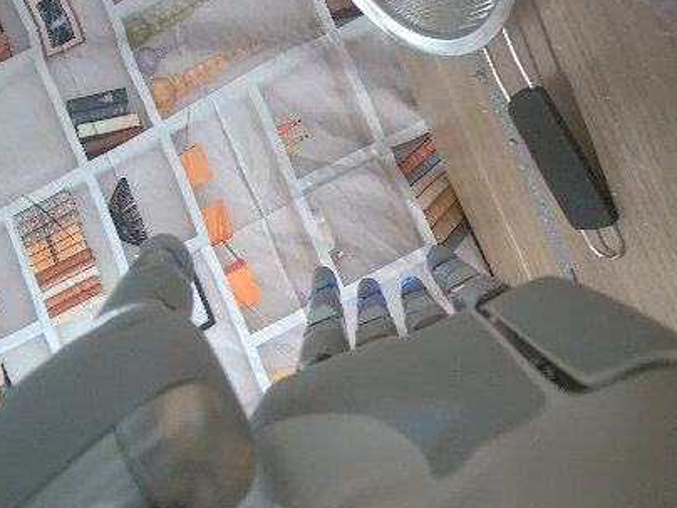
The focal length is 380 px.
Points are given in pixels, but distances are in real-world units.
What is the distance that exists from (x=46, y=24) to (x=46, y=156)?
0.206 metres

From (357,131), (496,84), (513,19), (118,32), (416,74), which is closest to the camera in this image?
(513,19)

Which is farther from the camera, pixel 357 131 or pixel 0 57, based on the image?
pixel 0 57

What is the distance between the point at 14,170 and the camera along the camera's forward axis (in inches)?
25.58

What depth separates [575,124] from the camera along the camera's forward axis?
8.31 inches

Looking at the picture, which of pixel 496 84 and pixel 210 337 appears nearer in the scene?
pixel 496 84

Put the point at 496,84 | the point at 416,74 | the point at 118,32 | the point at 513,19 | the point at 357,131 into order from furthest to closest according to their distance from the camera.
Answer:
1. the point at 118,32
2. the point at 357,131
3. the point at 416,74
4. the point at 496,84
5. the point at 513,19

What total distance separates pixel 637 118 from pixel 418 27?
0.148m

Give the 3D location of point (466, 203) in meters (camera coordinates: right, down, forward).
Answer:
(0.180, -0.064, 0.512)

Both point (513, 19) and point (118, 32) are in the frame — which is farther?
point (118, 32)

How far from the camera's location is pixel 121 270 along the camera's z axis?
617 millimetres

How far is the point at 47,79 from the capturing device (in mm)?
645

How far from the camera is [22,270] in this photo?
2.106 feet

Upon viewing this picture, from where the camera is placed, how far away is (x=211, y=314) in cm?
58.9

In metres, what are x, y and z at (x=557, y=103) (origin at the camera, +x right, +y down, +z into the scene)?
(0.133, -0.084, 0.219)

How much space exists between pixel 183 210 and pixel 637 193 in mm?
580

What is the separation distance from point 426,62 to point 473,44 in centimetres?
22.7

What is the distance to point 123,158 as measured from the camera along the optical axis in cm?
62.3

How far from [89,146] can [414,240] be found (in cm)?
54.0

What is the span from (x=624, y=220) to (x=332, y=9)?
533 millimetres

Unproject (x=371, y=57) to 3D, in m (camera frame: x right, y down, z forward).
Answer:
(0.052, -0.278, 0.574)

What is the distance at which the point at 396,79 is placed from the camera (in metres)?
0.570

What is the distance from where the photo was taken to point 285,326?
0.570m
